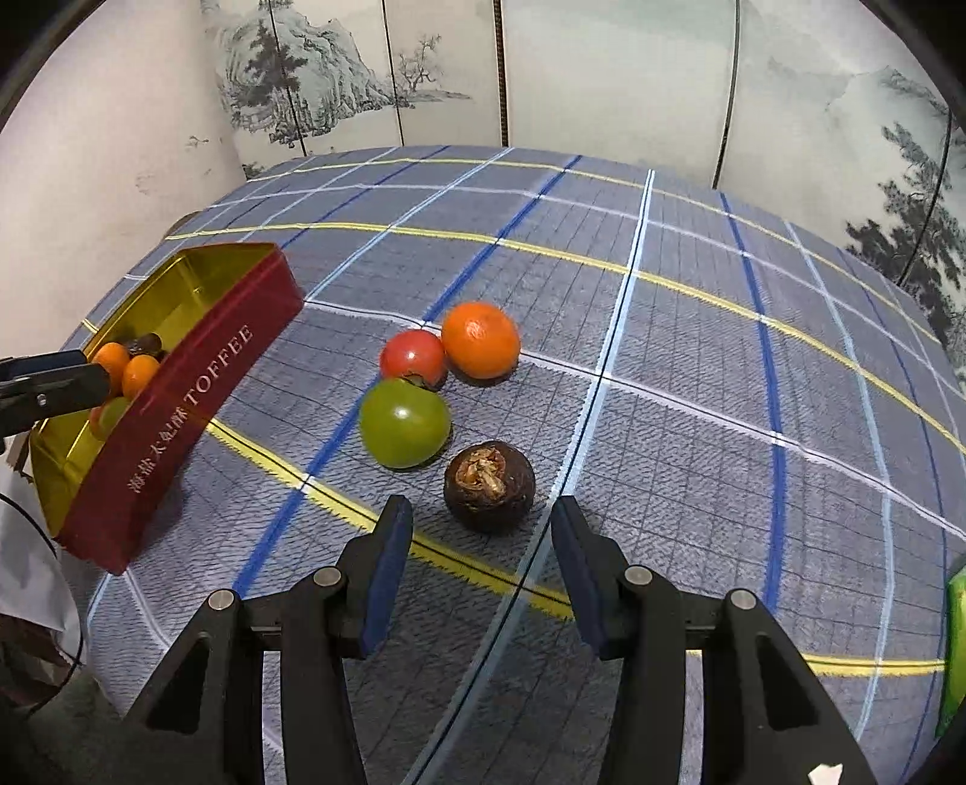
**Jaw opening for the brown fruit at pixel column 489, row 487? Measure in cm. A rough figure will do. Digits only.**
3

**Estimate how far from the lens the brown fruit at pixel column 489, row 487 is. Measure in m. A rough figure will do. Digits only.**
0.13

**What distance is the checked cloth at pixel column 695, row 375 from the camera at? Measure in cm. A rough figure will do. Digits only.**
18

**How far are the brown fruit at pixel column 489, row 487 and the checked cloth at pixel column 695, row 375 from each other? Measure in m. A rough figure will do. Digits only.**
0.13

